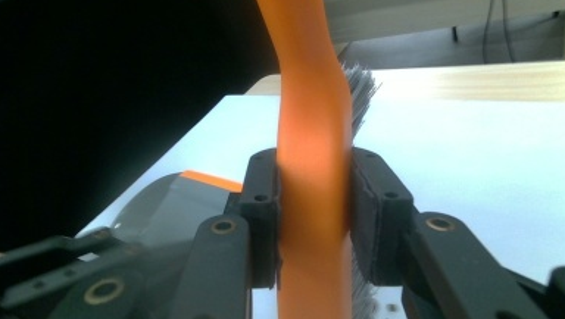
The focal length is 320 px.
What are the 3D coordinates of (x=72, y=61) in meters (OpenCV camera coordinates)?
(-0.510, -0.240, 0.770)

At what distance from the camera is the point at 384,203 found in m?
0.072

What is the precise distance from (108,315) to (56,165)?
2.913ft

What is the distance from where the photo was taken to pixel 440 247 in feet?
0.200

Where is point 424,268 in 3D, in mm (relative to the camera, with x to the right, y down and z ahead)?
(27, 21, 61)

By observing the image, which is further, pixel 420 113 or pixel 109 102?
pixel 109 102

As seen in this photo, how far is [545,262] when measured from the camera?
0.194 m

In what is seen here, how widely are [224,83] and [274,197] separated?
3.326 ft

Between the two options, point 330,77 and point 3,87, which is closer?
point 330,77

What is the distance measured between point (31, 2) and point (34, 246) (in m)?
0.870

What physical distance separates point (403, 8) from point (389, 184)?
143.6 cm

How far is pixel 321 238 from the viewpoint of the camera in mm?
87

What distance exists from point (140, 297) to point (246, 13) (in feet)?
3.766

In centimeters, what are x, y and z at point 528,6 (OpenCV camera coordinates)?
(85.6, -53.2, 109.1)

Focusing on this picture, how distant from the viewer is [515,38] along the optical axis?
1330 mm

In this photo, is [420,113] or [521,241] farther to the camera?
[420,113]

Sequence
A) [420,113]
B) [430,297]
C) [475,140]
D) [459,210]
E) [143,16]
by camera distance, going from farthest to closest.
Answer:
[143,16] → [420,113] → [475,140] → [459,210] → [430,297]

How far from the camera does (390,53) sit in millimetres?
1706

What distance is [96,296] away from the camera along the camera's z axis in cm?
5.5

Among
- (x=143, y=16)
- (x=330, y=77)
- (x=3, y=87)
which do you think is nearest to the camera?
(x=330, y=77)

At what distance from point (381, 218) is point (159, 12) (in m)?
0.993

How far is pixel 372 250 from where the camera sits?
0.076m

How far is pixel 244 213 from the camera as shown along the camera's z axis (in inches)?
2.89
